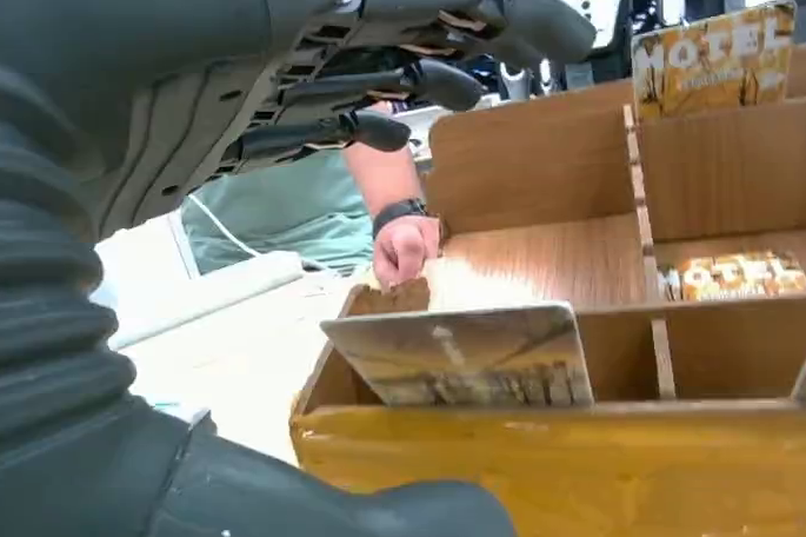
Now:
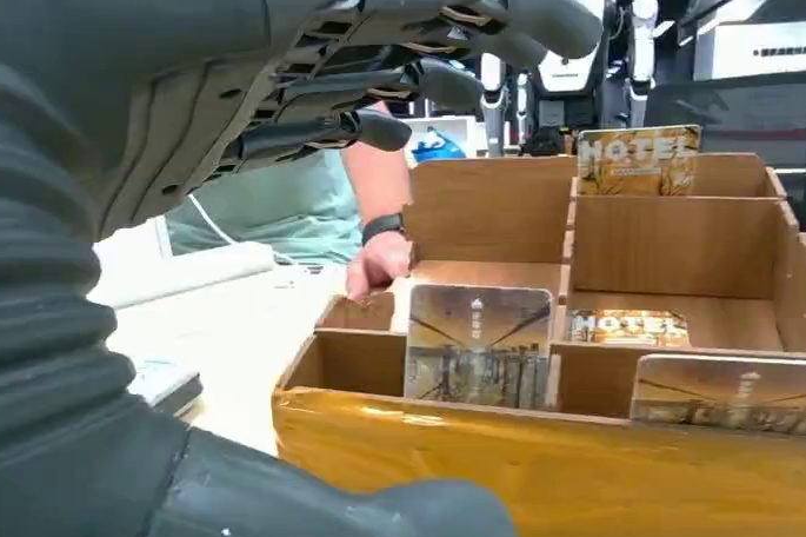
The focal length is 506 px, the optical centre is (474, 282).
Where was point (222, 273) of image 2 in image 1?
[249, 288]
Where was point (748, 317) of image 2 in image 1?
out of view
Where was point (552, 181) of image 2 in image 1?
[599, 116]
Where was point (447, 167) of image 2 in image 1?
[470, 120]
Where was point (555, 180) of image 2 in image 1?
[603, 114]
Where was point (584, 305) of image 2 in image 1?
[661, 259]
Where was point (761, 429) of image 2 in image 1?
out of view
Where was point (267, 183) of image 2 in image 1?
[288, 187]
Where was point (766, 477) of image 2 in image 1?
out of view
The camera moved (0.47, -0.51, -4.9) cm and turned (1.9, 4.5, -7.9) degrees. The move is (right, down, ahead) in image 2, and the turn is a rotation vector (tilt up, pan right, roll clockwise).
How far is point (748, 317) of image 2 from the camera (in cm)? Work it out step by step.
In image 1: out of view, so can't triangulate
Estimated depth ≈ 25.6 cm
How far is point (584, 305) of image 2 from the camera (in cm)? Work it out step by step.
In image 1: (661, 259)
Lens distortion: small
With the camera's turn undone = (661, 259) rotated by (-1.9, -4.5, 7.9) degrees = (617, 299)
Shift in x = 617 − 584 = 33 px
Pixels from centre = 617 − 474 = 143 px
Depth = (focal length × move right − pixels from centre × move ahead) ÷ shift = (506 × 0.47 − 143 × (-4.9)) ÷ 33 = (237.82 − (-700.7)) ÷ 33 = 938.52 ÷ 33 = 28.4 cm
